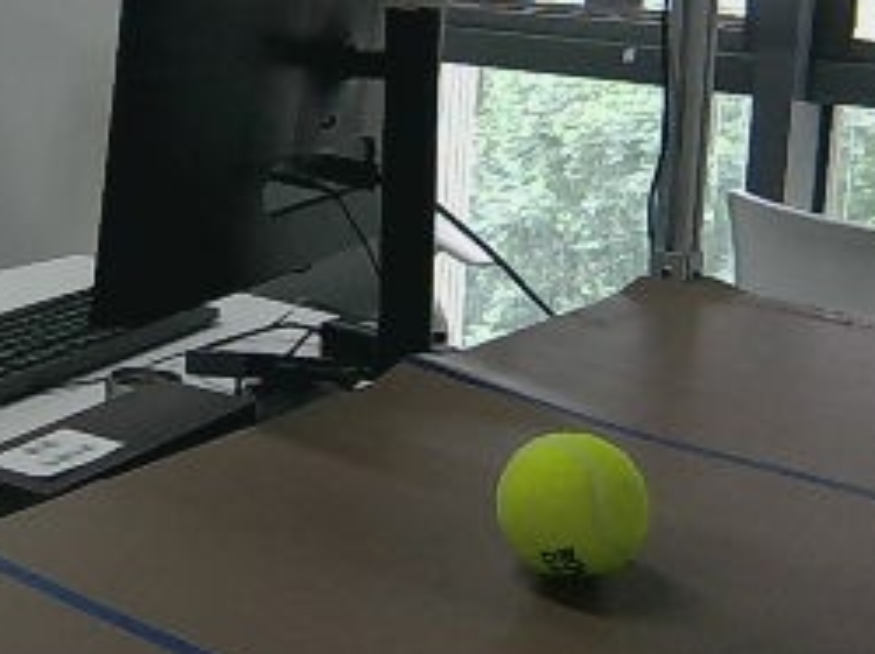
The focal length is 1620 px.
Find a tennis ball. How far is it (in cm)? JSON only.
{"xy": [568, 494], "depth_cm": 73.7}
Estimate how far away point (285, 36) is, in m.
1.154
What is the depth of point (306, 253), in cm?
123.0
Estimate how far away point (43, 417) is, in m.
1.254
